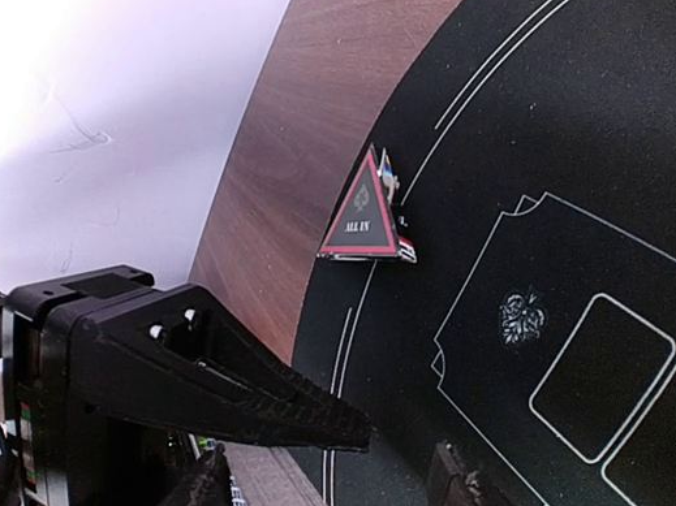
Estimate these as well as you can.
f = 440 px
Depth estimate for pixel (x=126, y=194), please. approx. 467 millimeters
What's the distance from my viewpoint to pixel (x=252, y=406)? approx. 103 millimeters
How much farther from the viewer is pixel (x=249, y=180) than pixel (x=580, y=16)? approx. 244 millimeters
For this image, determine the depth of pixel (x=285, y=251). approx. 300 millimeters
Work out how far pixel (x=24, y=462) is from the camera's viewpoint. approx. 99 millimeters
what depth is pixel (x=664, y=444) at approx. 94 millimeters
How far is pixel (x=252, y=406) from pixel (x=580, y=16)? approx. 179 millimeters
